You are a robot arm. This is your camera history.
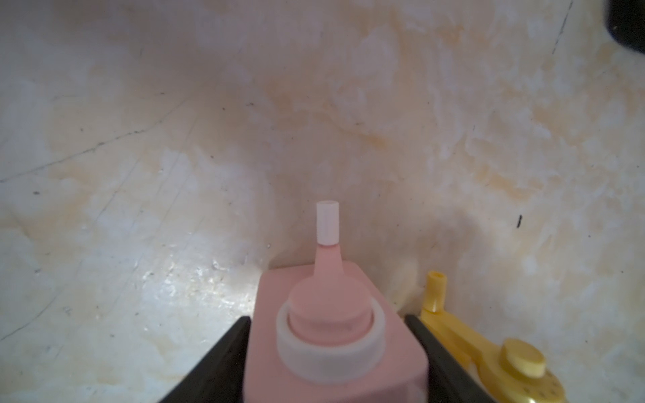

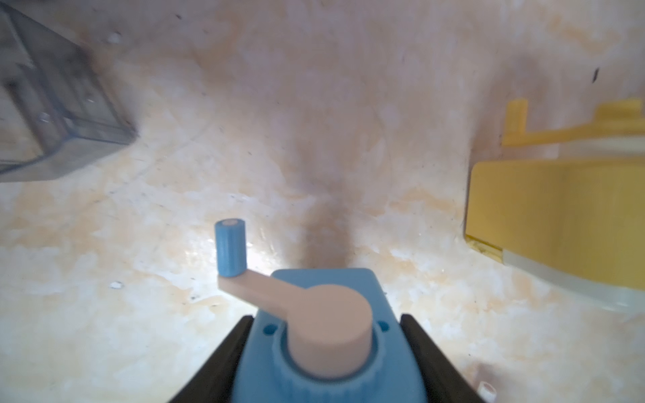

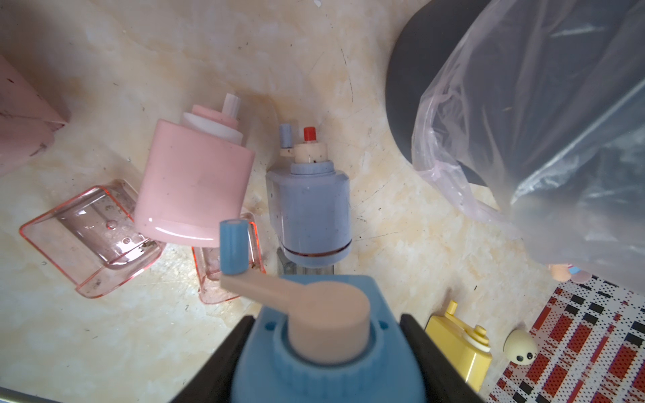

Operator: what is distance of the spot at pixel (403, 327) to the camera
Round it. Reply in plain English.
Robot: The spot at pixel (403, 327) has a depth from the camera of 3 inches.
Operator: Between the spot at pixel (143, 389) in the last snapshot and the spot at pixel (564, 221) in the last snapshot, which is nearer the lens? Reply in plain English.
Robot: Looking at the spot at pixel (564, 221) in the last snapshot and the spot at pixel (143, 389) in the last snapshot, what sits nearer the lens is the spot at pixel (564, 221) in the last snapshot.
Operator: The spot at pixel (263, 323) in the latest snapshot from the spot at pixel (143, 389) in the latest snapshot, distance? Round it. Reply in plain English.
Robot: A straight line from the spot at pixel (263, 323) in the latest snapshot to the spot at pixel (143, 389) in the latest snapshot would be 9 inches long.
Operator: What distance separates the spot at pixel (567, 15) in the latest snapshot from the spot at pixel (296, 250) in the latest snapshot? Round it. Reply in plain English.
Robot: From the spot at pixel (567, 15) in the latest snapshot to the spot at pixel (296, 250) in the latest snapshot it is 7 inches.
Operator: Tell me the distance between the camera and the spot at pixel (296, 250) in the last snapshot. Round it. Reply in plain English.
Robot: Relative to the camera, the spot at pixel (296, 250) in the last snapshot sits at a depth of 6 inches.
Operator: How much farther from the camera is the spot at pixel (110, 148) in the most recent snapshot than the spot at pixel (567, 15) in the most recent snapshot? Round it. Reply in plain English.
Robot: Along the optical axis, the spot at pixel (110, 148) in the most recent snapshot is offset behind the spot at pixel (567, 15) in the most recent snapshot by 3 inches.
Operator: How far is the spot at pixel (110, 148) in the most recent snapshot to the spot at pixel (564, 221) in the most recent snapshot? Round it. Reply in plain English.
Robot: From the spot at pixel (110, 148) in the most recent snapshot to the spot at pixel (564, 221) in the most recent snapshot it is 11 inches.
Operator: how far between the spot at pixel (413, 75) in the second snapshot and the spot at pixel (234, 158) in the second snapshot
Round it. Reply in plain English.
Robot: A straight line from the spot at pixel (413, 75) in the second snapshot to the spot at pixel (234, 158) in the second snapshot would be 5 inches long.
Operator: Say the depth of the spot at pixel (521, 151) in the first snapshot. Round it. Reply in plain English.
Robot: The spot at pixel (521, 151) in the first snapshot lies at roughly 6 inches from the camera.
